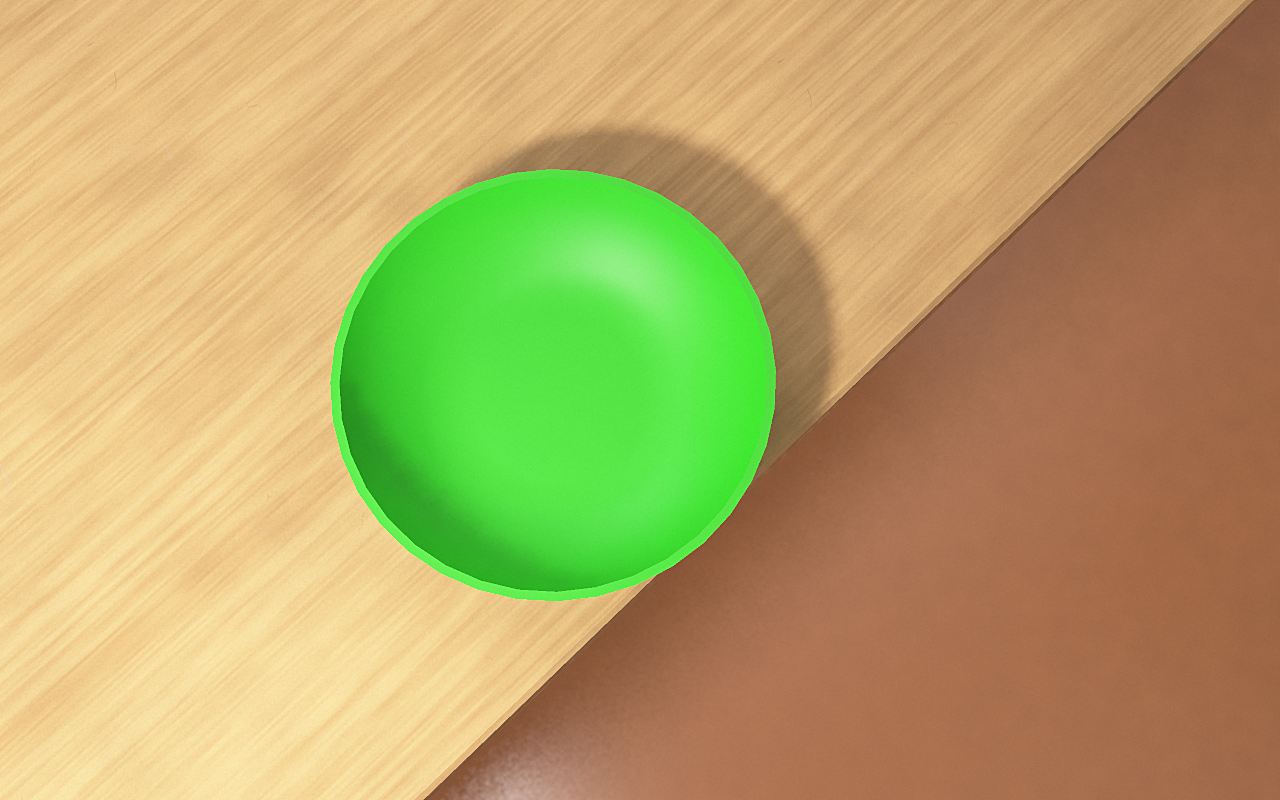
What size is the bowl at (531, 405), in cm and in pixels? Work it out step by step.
Physical size ~ 14.5 cm
Edge pixels: (397, 540), (708, 229)
Apparent size = sqrt((708 - 397)**2 + (540 - 229)**2) = 440 px
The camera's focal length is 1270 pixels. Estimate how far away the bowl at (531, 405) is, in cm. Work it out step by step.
Distance = focal length * physical size / apparent size = 1270 * 14.5 / 440 = 41.9 cm
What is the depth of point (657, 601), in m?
1.255
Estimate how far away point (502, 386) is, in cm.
44.5
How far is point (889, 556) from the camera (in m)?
1.268
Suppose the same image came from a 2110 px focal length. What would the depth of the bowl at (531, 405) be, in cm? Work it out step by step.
Distance = focal length * physical size / apparent size = 2110 * 14.5 / 440 = 69.5 cm
